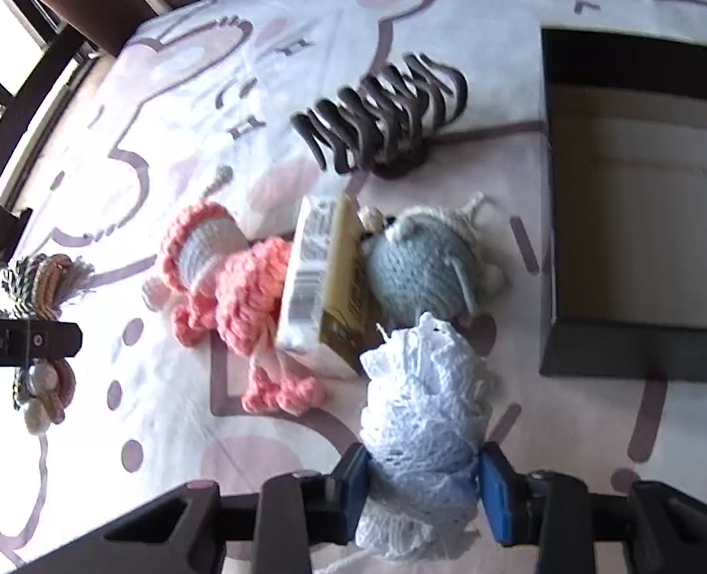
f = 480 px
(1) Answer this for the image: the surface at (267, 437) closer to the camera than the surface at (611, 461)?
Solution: no
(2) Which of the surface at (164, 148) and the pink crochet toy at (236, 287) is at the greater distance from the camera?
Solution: the surface at (164, 148)
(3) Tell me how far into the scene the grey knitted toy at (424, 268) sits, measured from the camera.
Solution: 20.8 centimetres
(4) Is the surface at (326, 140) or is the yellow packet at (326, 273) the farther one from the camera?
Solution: the surface at (326, 140)
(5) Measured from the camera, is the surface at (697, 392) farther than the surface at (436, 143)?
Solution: no
